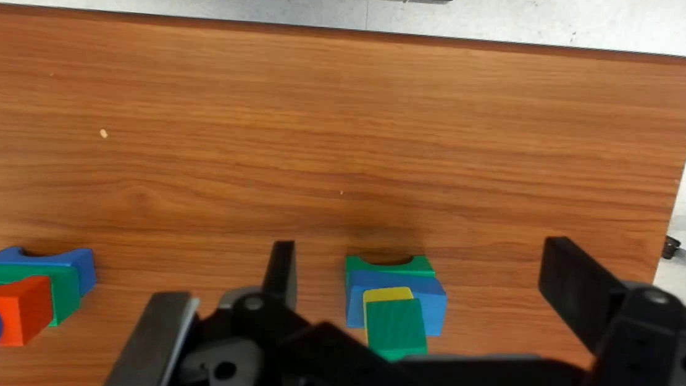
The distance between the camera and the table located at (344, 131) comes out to 30.6 cm.
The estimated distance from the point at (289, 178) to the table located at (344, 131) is 5.0 cm.
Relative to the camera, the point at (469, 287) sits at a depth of 33.2 cm.
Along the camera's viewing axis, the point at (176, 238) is 32.3 cm out.
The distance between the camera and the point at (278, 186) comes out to 31.5 cm.
